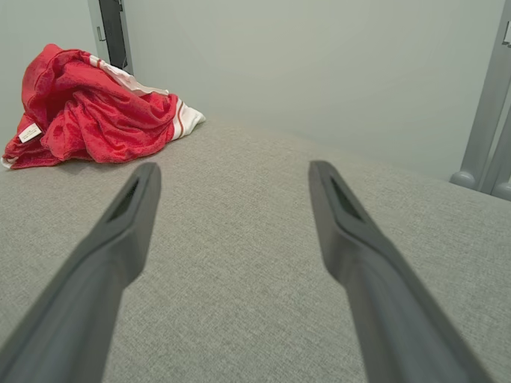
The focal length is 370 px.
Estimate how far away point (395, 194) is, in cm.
38.0
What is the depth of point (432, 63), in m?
0.64
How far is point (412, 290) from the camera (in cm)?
6.7
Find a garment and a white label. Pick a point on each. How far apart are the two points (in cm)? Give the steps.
Garment: pixel (99, 119), depth ≈ 46.3 cm
White label: pixel (32, 132), depth ≈ 48.1 cm
Offset across the image ≈ 9.5 cm
Depth offset = 48.1 - 46.3 = 1.8 cm
Distance = sqrt(offset across the image^2 + depth offset^2) = sqrt(9.5^2 + 1.8^2) = 9.7 cm
